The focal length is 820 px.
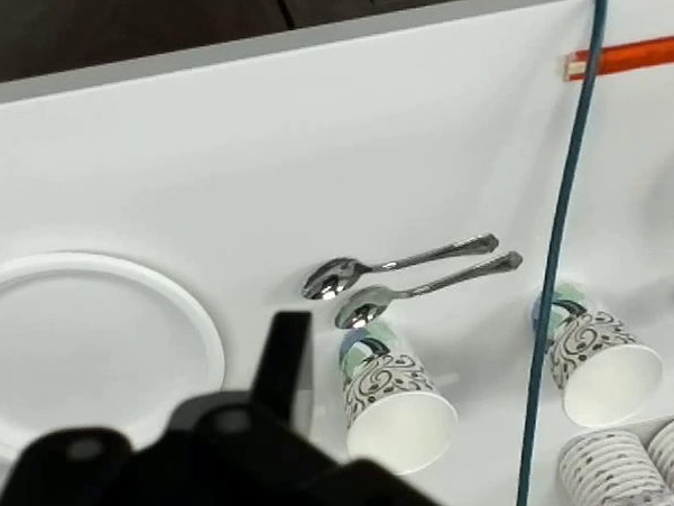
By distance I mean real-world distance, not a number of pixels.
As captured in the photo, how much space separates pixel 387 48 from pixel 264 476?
1.641 feet

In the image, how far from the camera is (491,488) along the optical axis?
86.4 cm

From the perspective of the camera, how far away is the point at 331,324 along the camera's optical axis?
69.1 cm

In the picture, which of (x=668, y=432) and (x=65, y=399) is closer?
(x=65, y=399)

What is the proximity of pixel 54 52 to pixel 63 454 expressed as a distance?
60.7cm

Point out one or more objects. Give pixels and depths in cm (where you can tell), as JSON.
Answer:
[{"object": "counter", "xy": [381, 156], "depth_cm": 61.6}, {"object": "cable", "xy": [566, 178]}, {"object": "plate", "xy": [70, 358], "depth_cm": 66.0}]

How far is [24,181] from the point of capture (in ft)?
1.882

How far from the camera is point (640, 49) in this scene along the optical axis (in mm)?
601

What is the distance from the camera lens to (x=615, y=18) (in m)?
0.587

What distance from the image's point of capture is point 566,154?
645mm

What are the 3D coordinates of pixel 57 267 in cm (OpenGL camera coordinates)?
(-20.2, -1.1, -60.7)

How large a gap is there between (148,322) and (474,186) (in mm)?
278

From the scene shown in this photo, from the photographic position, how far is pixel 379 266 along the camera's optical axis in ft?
2.196

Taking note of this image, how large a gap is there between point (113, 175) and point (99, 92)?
6.1cm

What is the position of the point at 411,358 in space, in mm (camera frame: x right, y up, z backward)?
(59, -84, -651)

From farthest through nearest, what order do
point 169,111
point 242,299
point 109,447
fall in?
1. point 242,299
2. point 169,111
3. point 109,447

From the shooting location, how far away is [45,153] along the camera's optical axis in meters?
0.566

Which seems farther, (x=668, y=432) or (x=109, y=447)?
(x=668, y=432)
